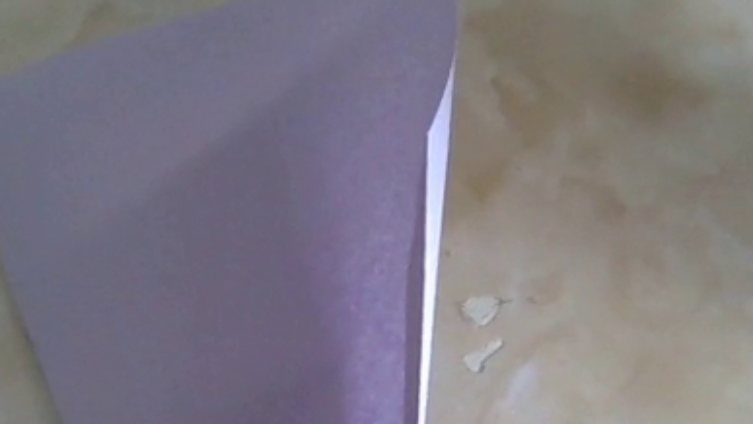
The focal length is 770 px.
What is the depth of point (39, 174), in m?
0.141
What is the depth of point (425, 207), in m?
0.166
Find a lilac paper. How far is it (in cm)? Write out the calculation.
Location: (209, 191)
Endpoints: (47, 382), (439, 229)
Size in the image = √((439 − 47)² + (382 − 229)²) = 421 px
Actual size ≈ 8.3 cm
Depth = focal length × actual size / size in the image = 770 × 8.3 / 421 = 15.2 cm
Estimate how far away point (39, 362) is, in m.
0.131
